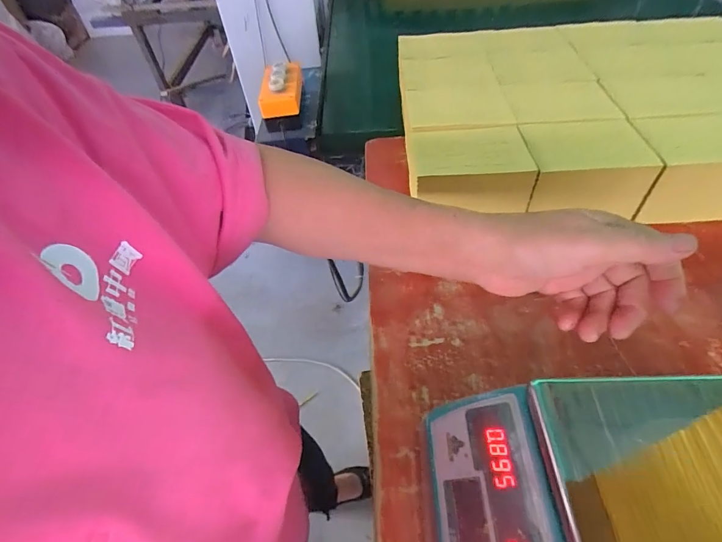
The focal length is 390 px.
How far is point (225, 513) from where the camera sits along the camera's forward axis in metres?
0.216

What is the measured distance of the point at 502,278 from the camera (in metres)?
0.280

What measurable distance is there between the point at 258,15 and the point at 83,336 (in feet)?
3.798

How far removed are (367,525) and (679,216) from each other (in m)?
1.062

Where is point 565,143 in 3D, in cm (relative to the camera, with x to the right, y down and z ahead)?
(30.1, -18.8, 56.9)

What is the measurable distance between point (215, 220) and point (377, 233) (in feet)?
0.406

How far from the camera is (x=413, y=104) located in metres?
0.675

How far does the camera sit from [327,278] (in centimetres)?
159.1

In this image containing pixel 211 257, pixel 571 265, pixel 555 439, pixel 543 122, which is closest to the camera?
pixel 571 265

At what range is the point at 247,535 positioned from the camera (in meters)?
0.237

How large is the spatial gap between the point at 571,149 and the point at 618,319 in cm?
37.5

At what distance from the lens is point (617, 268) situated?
0.283 m

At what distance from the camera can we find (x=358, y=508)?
1132mm

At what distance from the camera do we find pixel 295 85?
0.732m

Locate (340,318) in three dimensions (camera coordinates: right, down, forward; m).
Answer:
(-0.077, 0.182, 1.470)

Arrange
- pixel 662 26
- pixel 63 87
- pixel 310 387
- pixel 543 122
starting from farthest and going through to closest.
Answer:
1. pixel 310 387
2. pixel 662 26
3. pixel 543 122
4. pixel 63 87

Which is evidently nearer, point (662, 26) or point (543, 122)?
point (543, 122)

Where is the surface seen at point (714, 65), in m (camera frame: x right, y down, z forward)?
(0.634, -0.368, 0.694)

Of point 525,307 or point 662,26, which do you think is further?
point 662,26

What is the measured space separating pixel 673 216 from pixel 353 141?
562 millimetres

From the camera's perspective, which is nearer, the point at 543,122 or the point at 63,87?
the point at 63,87

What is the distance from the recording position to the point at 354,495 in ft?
3.597

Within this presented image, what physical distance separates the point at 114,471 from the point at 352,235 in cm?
22.5
